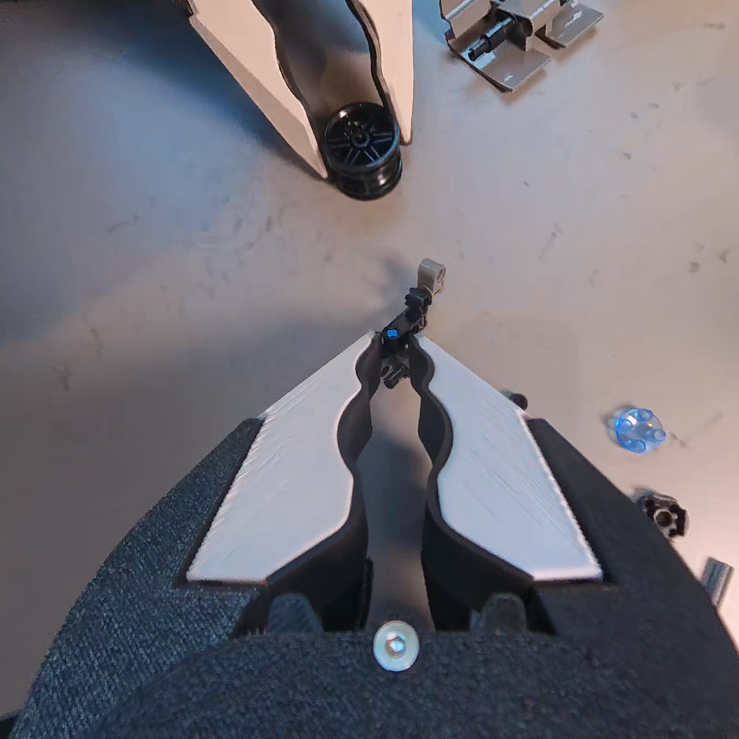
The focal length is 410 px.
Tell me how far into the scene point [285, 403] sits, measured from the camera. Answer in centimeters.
10.2
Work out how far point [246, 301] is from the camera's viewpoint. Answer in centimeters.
17.6
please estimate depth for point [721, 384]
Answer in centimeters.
14.0
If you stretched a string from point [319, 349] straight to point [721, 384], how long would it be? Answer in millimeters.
150
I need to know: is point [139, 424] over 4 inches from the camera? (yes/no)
yes
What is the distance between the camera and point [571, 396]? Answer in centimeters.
14.7
